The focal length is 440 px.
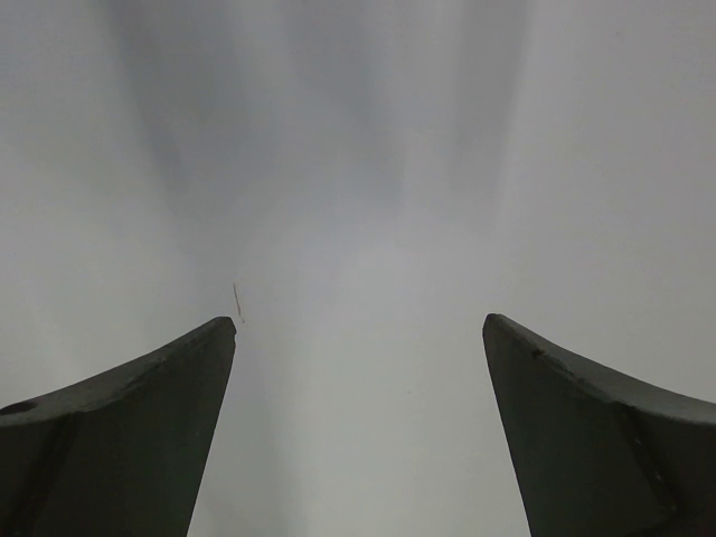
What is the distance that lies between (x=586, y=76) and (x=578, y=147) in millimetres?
27

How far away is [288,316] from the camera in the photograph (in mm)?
228

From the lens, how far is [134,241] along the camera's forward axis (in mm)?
204

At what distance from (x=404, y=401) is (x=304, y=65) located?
0.193m

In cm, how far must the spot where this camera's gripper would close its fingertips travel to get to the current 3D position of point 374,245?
6.3

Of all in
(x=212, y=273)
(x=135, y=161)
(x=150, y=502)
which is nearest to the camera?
(x=150, y=502)

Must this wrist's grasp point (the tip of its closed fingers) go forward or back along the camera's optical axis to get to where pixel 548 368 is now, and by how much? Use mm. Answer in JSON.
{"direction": "back", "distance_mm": 51}

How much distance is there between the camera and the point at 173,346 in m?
0.112

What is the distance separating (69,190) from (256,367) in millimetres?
127

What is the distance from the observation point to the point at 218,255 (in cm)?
20.8

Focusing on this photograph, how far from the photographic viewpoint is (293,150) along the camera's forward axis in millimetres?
180

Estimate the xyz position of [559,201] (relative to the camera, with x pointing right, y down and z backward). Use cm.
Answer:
(8.8, -3.1, -19.2)

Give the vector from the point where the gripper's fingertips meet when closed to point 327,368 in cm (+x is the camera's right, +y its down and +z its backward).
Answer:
(-1.8, 3.7, -9.9)

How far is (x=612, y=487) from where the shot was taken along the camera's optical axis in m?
0.074

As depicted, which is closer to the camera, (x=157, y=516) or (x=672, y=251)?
(x=157, y=516)

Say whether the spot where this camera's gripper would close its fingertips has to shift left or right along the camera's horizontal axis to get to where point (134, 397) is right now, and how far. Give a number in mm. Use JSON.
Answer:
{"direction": "left", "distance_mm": 43}

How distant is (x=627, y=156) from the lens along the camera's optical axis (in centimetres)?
18.1

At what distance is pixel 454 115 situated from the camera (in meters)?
0.173

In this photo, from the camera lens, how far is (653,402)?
75mm

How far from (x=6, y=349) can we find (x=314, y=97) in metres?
0.223

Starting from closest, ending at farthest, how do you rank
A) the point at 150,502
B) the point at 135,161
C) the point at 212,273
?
1. the point at 150,502
2. the point at 135,161
3. the point at 212,273

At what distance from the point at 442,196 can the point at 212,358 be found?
0.382 feet

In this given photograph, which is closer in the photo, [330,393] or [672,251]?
[672,251]

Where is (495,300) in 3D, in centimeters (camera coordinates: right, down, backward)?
(6.7, 1.4, -22.0)

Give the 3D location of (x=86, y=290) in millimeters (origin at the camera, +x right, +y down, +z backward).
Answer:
(-139, 9, -219)

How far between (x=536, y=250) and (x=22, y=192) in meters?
0.233

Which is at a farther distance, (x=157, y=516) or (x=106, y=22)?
(x=106, y=22)
